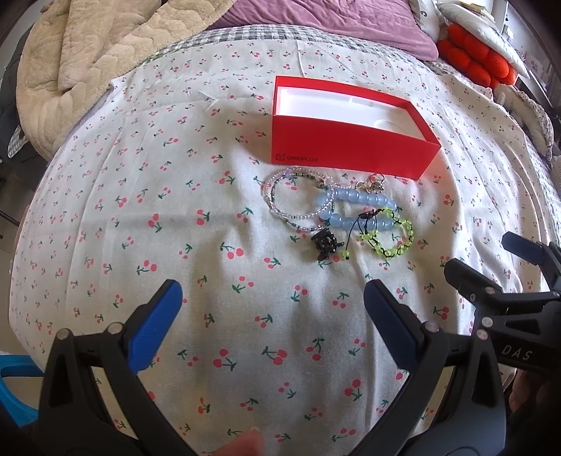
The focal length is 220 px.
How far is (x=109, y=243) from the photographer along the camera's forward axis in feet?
0.543

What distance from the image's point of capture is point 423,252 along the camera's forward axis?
0.173 meters

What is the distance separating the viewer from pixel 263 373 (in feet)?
0.400

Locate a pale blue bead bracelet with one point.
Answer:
[354,203]

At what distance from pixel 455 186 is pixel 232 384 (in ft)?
0.972

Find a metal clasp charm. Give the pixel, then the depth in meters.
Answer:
(373,182), 0.202 meters

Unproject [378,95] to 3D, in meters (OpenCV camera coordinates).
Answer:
(0.134, -0.157, 0.213)

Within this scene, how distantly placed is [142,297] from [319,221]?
0.164 meters

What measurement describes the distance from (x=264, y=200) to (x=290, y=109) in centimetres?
10.2

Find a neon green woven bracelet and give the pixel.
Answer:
(394, 239)

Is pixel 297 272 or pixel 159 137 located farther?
pixel 159 137

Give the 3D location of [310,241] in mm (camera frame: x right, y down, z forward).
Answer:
(33, 16, 177)

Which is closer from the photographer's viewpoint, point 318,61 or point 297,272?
point 297,272

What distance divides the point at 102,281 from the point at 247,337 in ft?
0.469

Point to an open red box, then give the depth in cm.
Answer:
[346, 140], 18.0 cm

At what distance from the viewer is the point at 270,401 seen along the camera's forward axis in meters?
0.112

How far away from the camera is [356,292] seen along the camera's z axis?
0.490 feet

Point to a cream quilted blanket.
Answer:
(87,52)

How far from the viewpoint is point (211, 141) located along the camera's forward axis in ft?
0.716

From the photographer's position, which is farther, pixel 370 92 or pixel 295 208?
pixel 370 92

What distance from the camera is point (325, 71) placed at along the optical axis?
31.9cm

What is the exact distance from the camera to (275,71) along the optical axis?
31.2 centimetres

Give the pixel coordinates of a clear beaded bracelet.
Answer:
[280,210]
